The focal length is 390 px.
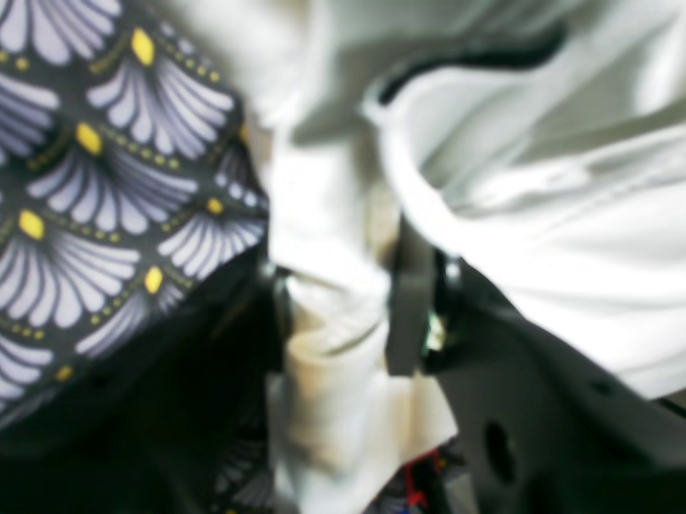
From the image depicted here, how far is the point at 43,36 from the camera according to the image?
63 mm

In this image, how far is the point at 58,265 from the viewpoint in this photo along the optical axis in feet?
0.254

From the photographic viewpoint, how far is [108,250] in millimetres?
81

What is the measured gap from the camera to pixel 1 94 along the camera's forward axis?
0.210 ft

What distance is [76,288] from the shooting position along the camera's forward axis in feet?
0.261

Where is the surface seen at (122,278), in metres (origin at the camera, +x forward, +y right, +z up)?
(0.083, -0.047, -0.005)

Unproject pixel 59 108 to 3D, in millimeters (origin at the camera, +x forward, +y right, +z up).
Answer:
(68, -50, 26)

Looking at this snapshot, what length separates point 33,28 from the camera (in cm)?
6.2

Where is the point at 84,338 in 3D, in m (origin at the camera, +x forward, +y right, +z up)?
(0.081, -0.054, -0.017)

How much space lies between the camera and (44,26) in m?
0.063

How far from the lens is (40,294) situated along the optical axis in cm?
7.7

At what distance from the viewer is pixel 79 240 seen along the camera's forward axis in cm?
7.8

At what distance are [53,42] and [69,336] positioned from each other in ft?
0.181
